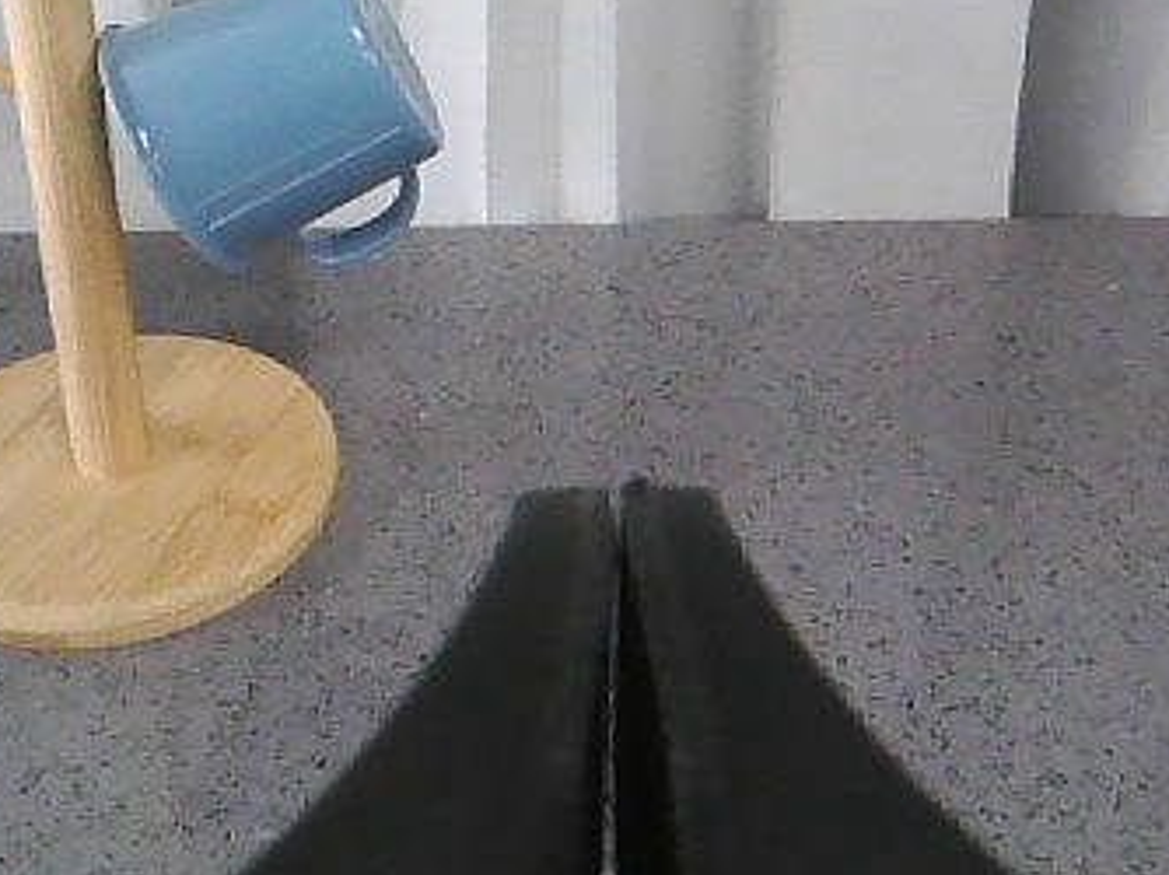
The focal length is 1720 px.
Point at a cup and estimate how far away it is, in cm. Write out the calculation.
Pixel: (274, 99)
Edge pixels: (150, 178), (416, 70)
Apparent span = sqrt((416 - 150)**2 + (178 - 70)**2) = 287 px
Actual span ~ 7.5 cm
Depth = focal length * actual span / apparent span = 1720 * 7.5 / 287 = 44.9 cm
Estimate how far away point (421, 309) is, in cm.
61.5
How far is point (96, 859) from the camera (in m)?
0.412
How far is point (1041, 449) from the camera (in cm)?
55.4
